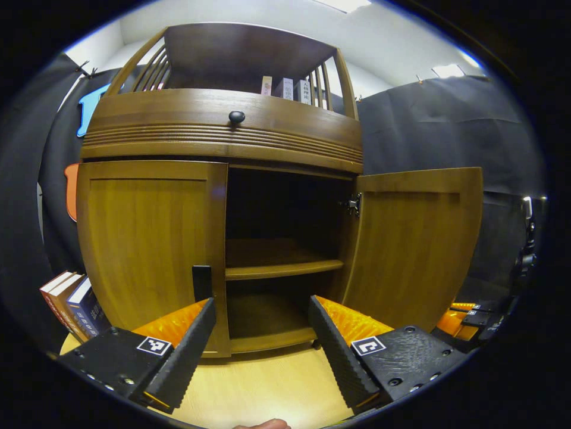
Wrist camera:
Distance from camera: which is greater, point column 366, row 291 or point column 329, row 100?
Point column 329, row 100
Depth to point column 367, row 243, please. Use centimetres.
~35 cm
I'm wondering how far point column 353, row 302 is from point column 319, row 171. Use centimetres.
~32 cm
I want to know how far point column 347, row 134 is from the camera. Use centimetres.
~36 cm
Is it more than 20 cm from the camera to point column 353, row 302?
Yes
please estimate depth for point column 319, row 171
Use centimetres.
~34 cm
